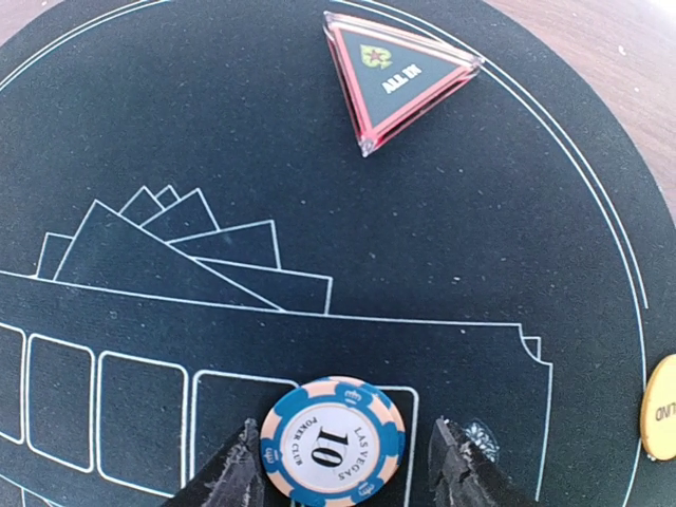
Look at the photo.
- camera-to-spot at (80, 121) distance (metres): 0.12
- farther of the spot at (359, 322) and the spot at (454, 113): spot at (454, 113)
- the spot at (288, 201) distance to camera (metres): 0.11
